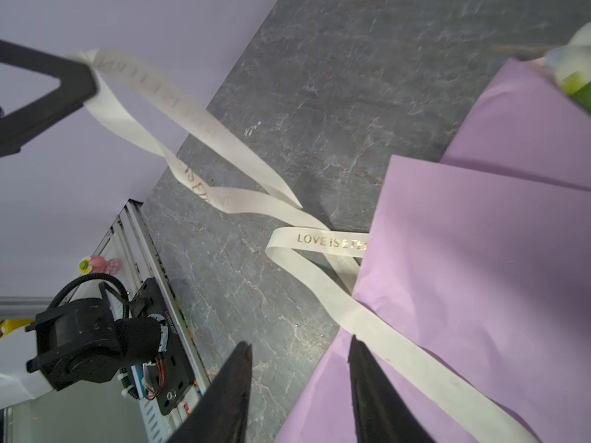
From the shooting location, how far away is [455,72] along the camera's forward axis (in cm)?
27.0

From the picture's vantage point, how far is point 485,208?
0.606 ft

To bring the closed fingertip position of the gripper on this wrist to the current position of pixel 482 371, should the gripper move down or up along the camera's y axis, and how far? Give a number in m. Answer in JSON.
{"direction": "down", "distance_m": 0.053}

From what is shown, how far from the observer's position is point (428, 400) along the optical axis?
0.631 feet

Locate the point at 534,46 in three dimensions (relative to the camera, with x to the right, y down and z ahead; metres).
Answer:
(0.237, -0.163, 0.237)

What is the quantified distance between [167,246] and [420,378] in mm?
438

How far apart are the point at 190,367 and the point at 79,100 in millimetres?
344

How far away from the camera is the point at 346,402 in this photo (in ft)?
0.719

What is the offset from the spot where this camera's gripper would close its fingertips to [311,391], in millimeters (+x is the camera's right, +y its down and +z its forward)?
(14, 103, 144)

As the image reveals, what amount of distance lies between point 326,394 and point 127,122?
257 mm

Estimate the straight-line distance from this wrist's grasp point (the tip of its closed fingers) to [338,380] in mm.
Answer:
160

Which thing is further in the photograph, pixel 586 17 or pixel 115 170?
pixel 115 170

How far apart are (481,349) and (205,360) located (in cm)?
33.0

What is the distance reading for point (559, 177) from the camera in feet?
0.573

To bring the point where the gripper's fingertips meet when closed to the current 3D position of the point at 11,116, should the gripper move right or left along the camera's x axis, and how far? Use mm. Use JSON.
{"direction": "left", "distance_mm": 156}

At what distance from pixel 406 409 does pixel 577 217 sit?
196 millimetres

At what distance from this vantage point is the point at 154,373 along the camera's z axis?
0.389 metres

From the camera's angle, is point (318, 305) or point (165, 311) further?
point (165, 311)

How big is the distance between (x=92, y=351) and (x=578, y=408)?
0.443 meters

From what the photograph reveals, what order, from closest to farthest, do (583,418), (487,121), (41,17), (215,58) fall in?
1. (583,418)
2. (487,121)
3. (41,17)
4. (215,58)

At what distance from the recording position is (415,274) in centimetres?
20.6

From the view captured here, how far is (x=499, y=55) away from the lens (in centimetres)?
25.1

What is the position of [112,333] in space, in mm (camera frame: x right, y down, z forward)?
(-228, 131, 319)

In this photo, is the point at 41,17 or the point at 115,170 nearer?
the point at 41,17

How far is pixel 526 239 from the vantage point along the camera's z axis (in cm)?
17.2

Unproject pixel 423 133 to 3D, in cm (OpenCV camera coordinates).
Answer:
(14.4, -9.3, 27.4)

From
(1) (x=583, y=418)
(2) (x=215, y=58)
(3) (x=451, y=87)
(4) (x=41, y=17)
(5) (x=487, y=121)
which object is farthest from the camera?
(2) (x=215, y=58)
